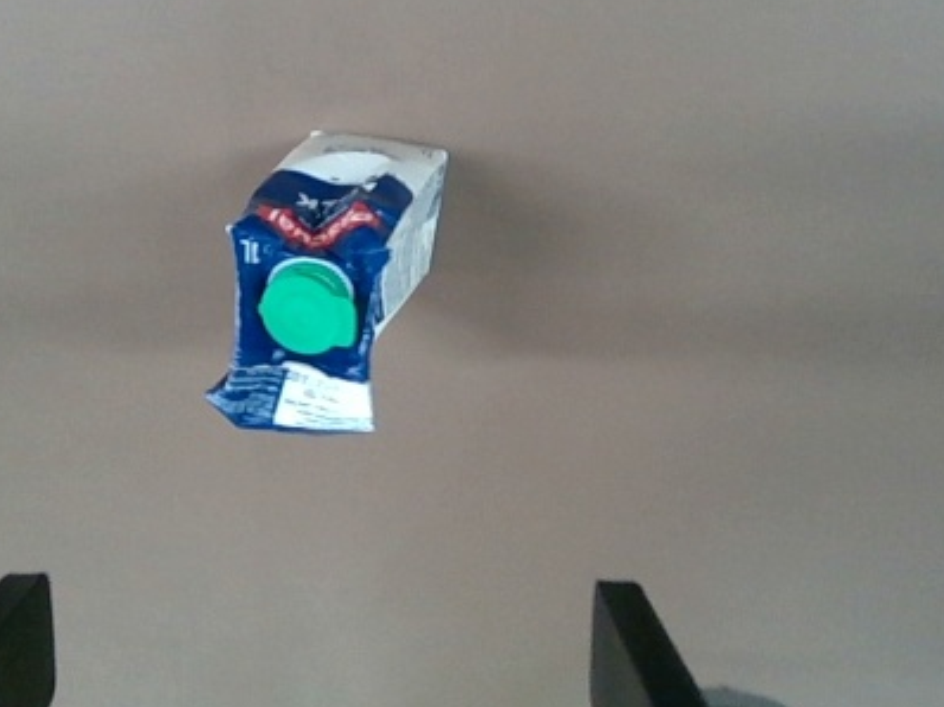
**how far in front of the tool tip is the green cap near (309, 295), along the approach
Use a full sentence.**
Along the tool axis, the green cap near (309, 295) sits beyond the tool tip by 0.163 m.

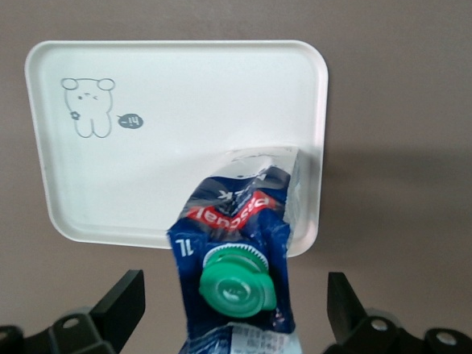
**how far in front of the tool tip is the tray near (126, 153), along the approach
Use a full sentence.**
Along the tool axis, the tray near (126, 153) sits beyond the tool tip by 0.188 m.

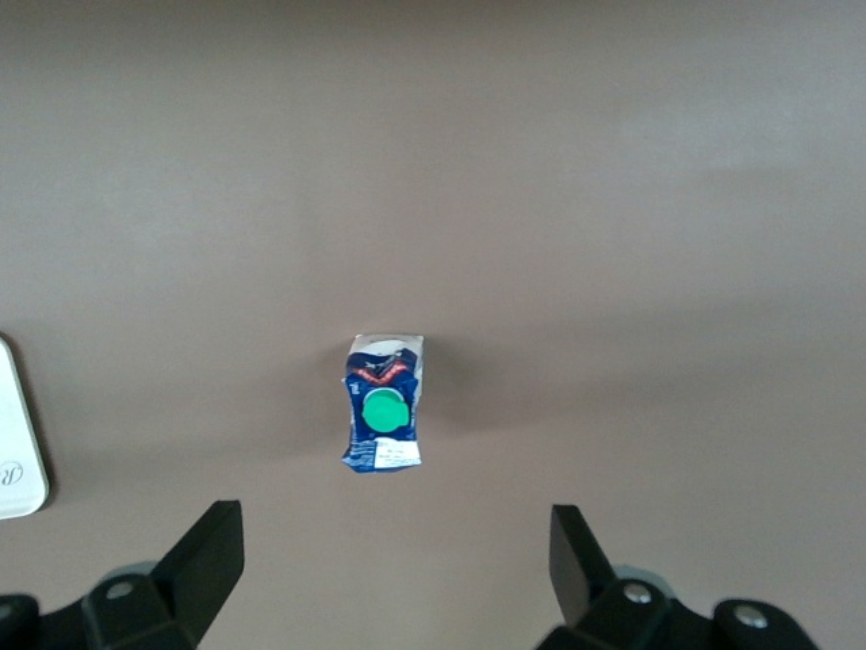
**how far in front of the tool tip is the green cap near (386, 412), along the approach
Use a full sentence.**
Along the tool axis, the green cap near (386, 412) sits beyond the tool tip by 0.239 m.

